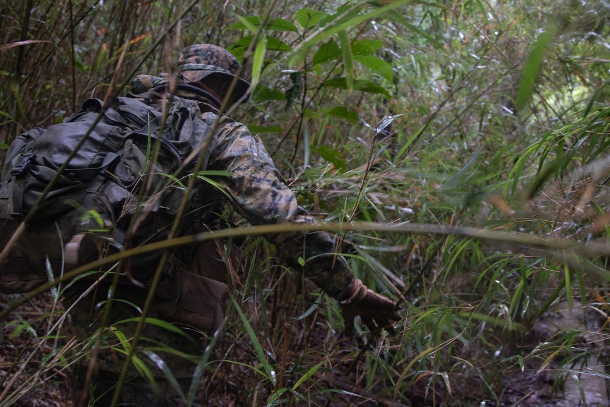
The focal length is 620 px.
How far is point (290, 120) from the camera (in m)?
2.109
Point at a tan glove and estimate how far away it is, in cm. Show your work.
Location: (368, 309)
Edge pixels: (341, 299), (399, 320)
Size in the image = sqrt((399 - 341)^2 + (320 - 299)^2) = 62 px
Real size: about 14.2 cm
Depth = focal length * real size / size in the image = 620 * 14.2 / 62 = 142.0 cm
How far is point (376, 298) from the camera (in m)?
1.440
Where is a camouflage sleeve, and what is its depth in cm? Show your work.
Location: (275, 207)
Edge pixels: (204, 115), (344, 295)
Size in the image = sqrt((344 - 204)^2 + (295 - 115)^2) = 228 px
Real size: about 51.7 cm
Depth = focal length * real size / size in the image = 620 * 51.7 / 228 = 140.6 cm
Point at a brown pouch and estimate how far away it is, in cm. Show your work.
Location: (200, 287)
Edge pixels: (175, 321), (233, 246)
Size in the image = sqrt((233 - 175)^2 + (321 - 246)^2) = 95 px
Real size: about 22.7 cm
Depth = focal length * real size / size in the image = 620 * 22.7 / 95 = 148.1 cm
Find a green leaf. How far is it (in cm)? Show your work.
Location: (532, 69)
Edge pixels: (517, 110), (546, 31)
Size in the image = sqrt((546 - 517)^2 + (110 - 31)^2) = 84 px
Real size: about 11.4 cm
Depth = focal length * real size / size in the image = 620 * 11.4 / 84 = 84.1 cm
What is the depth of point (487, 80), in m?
2.084
